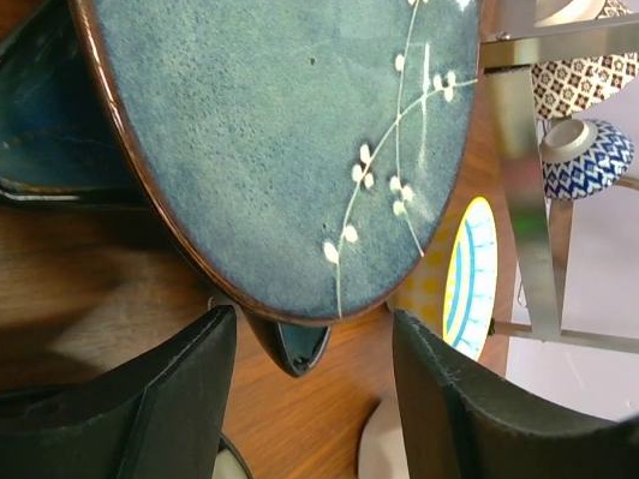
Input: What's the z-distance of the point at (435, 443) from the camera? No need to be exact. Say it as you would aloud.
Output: nine centimetres
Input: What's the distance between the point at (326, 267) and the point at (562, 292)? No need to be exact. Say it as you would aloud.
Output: fifty centimetres
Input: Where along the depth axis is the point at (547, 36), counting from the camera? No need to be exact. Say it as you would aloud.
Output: twenty-seven centimetres
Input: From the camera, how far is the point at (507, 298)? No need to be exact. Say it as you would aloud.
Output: sixty-five centimetres
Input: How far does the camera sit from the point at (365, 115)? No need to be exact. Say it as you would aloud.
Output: twenty centimetres
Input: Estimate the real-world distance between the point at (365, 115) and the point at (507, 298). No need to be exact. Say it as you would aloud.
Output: fifty-four centimetres
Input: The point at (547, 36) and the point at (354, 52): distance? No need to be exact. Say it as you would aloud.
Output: sixteen centimetres
